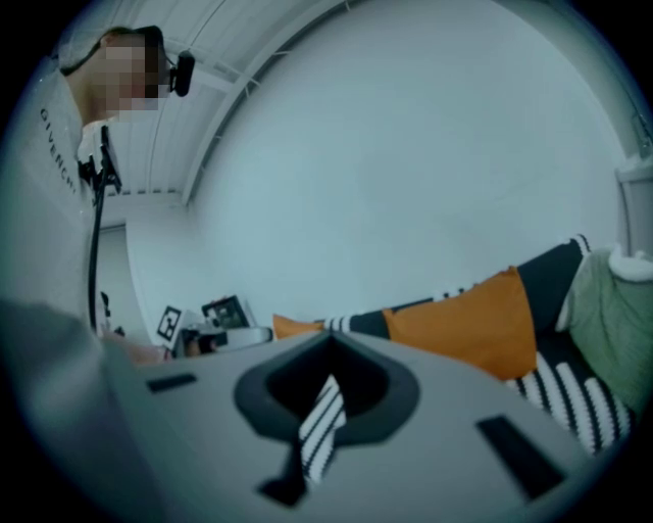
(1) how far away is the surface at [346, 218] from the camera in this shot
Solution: Roughly 0.74 m from the viewpoint.
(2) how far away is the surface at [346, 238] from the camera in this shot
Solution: Roughly 0.77 m from the viewpoint.
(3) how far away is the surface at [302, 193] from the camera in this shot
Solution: Roughly 0.85 m from the viewpoint.
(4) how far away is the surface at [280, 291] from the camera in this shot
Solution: Roughly 1.13 m from the viewpoint.
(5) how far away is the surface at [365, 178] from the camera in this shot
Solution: Roughly 0.65 m from the viewpoint.
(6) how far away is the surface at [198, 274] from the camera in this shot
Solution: Roughly 1.80 m from the viewpoint.
